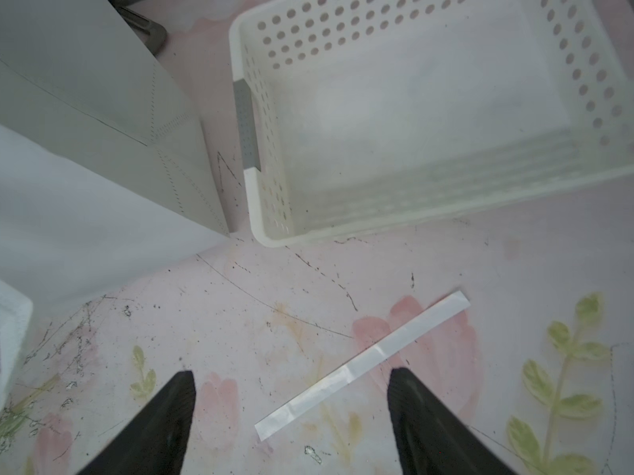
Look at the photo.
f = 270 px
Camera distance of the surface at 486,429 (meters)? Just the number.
0.239

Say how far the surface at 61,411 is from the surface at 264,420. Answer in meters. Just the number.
0.259

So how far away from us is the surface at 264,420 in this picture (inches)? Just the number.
10.3

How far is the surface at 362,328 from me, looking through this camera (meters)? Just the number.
0.263

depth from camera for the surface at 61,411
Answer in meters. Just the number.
0.293

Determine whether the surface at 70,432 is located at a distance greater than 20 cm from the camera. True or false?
True.

